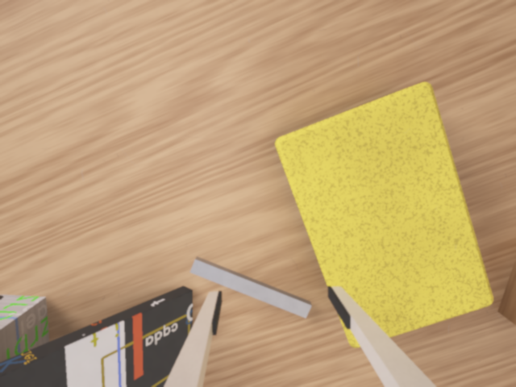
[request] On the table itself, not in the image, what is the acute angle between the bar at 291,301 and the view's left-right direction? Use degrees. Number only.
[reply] 22
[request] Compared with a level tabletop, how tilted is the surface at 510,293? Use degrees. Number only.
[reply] 90
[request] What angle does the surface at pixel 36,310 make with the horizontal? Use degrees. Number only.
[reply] 90
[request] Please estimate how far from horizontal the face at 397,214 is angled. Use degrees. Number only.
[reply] 0
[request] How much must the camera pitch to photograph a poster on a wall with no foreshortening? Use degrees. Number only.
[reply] 80
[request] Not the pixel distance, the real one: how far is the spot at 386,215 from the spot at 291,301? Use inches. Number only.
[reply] 3
